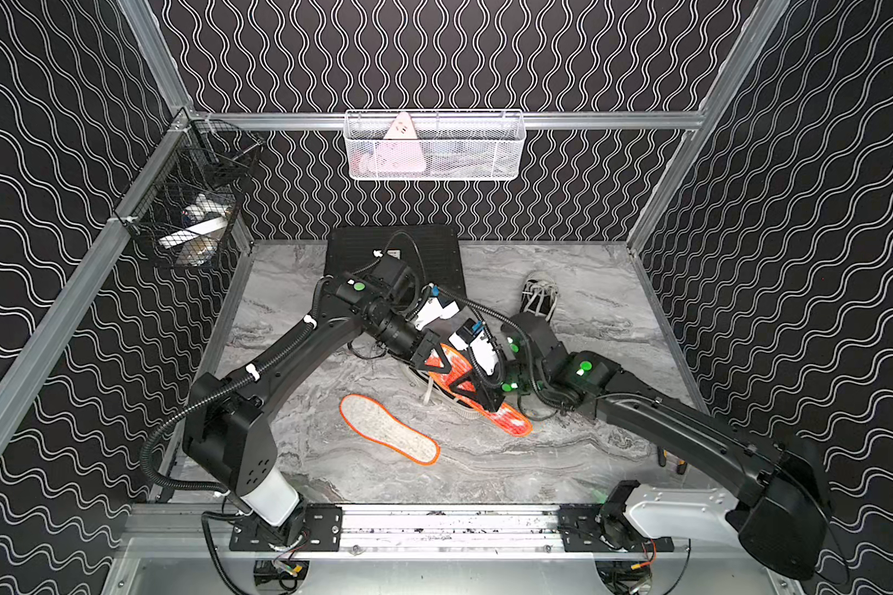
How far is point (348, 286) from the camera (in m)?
0.584
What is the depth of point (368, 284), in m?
0.593
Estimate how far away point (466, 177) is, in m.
0.940
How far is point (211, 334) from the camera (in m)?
1.084
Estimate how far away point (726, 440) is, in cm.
44.9
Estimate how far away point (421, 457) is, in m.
0.836
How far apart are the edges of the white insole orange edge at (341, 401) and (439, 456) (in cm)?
24.3
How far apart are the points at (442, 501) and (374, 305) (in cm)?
45.9
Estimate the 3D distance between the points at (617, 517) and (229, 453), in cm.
59.5
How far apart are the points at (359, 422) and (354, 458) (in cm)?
7.3
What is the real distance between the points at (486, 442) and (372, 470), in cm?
24.5
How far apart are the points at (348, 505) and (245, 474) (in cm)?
40.9
